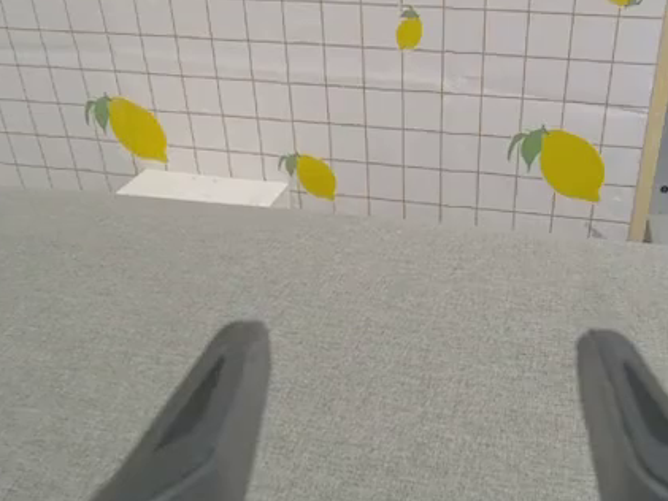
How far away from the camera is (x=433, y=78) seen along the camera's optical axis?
94.6 centimetres

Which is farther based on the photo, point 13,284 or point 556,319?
point 13,284

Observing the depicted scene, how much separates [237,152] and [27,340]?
0.71 meters

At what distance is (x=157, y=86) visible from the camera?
106.6cm

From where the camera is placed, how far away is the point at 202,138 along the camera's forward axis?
1.09 metres

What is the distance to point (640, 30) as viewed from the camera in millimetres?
846

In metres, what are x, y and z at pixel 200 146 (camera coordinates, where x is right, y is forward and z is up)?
(-0.176, 1.092, 0.142)

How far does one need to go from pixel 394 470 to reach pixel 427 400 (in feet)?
0.14

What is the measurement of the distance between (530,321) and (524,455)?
3.89 inches

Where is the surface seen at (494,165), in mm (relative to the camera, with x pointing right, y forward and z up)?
(205, 976, 107)

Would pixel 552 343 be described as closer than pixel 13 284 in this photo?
Yes

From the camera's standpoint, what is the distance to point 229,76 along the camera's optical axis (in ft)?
3.37

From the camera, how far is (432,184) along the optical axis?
1.01 m

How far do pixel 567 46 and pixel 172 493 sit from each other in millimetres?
884

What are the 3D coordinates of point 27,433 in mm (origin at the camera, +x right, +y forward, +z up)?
(-125, 333, -76)

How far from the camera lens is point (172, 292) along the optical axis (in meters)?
0.42

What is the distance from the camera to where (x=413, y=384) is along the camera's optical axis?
1.134ft

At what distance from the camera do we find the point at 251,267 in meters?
0.45

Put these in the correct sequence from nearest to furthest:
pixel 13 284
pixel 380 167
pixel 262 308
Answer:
pixel 262 308, pixel 13 284, pixel 380 167

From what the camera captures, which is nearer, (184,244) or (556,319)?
(556,319)

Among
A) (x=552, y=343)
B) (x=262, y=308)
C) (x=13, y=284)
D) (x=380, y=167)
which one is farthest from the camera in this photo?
(x=380, y=167)

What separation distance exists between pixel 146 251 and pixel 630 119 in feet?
2.11

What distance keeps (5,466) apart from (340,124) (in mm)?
751
